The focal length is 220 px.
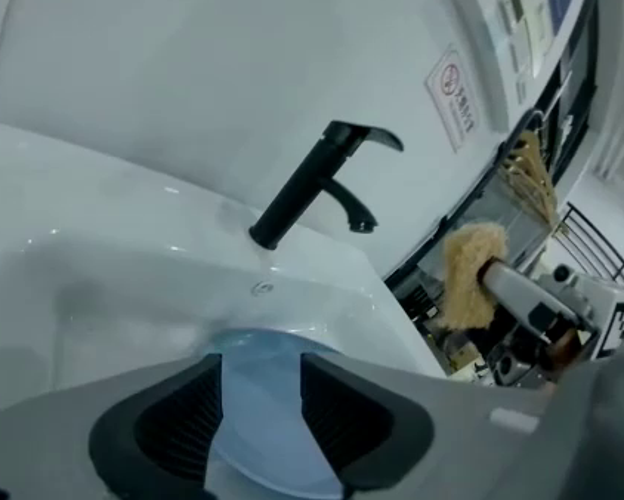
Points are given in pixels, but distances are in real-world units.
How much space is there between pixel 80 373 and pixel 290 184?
0.967ft

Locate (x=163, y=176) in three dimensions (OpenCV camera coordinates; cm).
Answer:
(-17.2, -8.9, 21.8)

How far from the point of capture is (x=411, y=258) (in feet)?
2.515

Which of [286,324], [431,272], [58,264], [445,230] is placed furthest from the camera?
[431,272]

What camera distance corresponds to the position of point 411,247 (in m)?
0.742

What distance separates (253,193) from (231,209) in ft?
0.241

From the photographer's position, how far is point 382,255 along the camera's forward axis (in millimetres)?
677

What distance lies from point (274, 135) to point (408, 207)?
0.419 m

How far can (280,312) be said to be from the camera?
32.6 cm

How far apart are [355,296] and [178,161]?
37.4cm

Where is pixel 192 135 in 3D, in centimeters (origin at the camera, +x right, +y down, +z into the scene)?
(-14.6, -15.0, 23.8)

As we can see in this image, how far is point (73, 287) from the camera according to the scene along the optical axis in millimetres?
121

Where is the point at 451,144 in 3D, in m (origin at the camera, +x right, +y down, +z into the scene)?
(0.358, -0.256, 0.505)

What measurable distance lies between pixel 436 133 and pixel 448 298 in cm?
44.0

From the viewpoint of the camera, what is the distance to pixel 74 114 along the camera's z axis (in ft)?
0.448

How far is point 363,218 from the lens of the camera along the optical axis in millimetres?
214

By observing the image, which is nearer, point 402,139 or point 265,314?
point 265,314

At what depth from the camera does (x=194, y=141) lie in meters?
0.244

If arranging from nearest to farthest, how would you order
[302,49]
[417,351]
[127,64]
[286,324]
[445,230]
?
[127,64], [302,49], [286,324], [417,351], [445,230]

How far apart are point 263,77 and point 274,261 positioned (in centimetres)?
23.9

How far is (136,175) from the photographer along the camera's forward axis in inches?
7.39

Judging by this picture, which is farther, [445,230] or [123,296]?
[445,230]

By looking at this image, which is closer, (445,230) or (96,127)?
(96,127)
